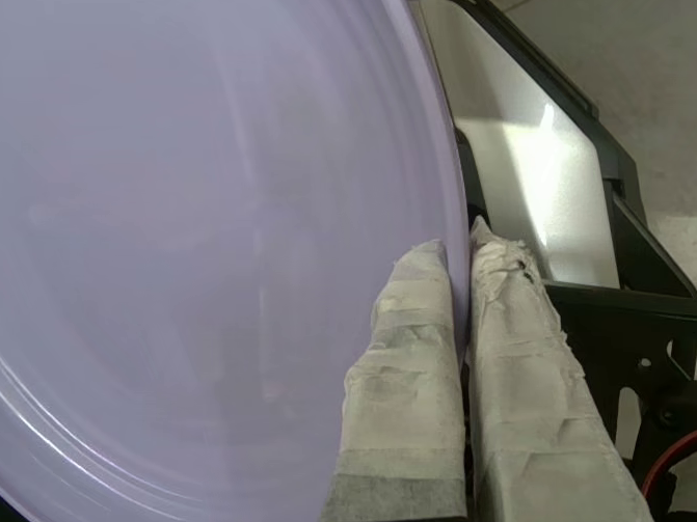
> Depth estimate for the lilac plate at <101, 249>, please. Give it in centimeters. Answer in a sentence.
From where the picture was taken, the lilac plate at <101, 249> is about 20.1 cm away.
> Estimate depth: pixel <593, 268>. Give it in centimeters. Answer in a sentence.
The range from the camera to pixel <593, 268> is 47.2 cm.
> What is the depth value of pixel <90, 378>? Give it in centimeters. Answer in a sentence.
Seen from the camera, pixel <90, 378> lies at a depth of 21.4 cm.
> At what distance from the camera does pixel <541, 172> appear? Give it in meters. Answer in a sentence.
Relative to the camera, pixel <541, 172> sits at a depth of 0.471 m.
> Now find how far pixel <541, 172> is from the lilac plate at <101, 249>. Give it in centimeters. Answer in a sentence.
Measured point to point, the lilac plate at <101, 249> and pixel <541, 172> are 34.6 cm apart.
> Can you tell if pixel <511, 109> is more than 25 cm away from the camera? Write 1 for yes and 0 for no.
1
